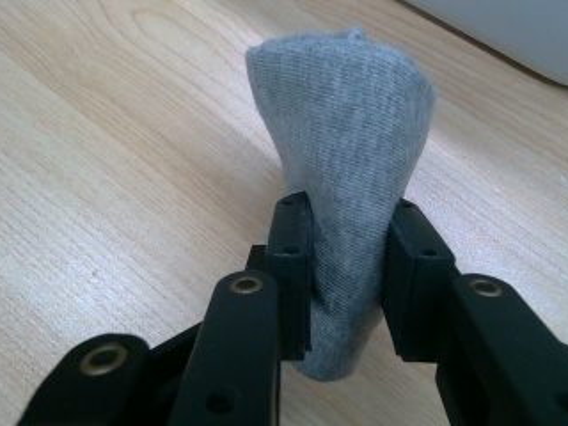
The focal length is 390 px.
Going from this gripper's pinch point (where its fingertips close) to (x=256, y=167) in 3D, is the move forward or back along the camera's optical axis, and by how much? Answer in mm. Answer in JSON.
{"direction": "forward", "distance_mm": 31}

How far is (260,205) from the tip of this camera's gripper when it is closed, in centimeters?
3.8

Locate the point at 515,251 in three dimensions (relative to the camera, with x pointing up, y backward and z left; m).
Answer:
(-0.013, -0.130, -0.082)

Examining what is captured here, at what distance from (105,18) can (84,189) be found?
74mm

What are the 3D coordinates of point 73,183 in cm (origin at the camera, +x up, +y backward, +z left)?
(1.1, -14.4, 7.5)

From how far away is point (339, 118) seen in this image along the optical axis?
0.240ft

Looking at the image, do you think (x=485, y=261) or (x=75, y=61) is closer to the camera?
(x=485, y=261)

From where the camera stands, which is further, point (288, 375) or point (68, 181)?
point (68, 181)

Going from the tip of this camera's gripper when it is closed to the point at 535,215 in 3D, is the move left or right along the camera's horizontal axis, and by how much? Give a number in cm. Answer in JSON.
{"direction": "right", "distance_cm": 7.4}

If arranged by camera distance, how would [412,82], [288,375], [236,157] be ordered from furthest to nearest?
[236,157], [288,375], [412,82]

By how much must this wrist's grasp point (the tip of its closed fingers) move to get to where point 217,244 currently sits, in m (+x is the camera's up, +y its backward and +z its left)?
(-0.004, -0.024, 0.040)

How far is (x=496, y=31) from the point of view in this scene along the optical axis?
0.139 meters

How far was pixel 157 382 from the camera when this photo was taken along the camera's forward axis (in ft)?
0.206

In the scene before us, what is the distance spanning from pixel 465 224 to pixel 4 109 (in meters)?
0.178

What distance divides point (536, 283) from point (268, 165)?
0.103 metres

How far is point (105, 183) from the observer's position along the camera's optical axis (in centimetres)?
14.4

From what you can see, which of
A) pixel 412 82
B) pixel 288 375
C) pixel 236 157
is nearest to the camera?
pixel 412 82

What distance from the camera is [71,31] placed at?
163mm

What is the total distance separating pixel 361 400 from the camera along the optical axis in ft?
0.393

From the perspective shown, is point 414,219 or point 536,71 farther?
point 536,71

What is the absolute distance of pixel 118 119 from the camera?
151 mm

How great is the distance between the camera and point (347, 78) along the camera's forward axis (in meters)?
0.070

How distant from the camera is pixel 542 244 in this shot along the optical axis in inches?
5.11

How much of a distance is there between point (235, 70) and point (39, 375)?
12.6 centimetres

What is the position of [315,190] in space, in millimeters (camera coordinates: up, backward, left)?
(5, -87, -7)

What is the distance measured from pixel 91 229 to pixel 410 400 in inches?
4.78

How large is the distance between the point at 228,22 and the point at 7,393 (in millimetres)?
153
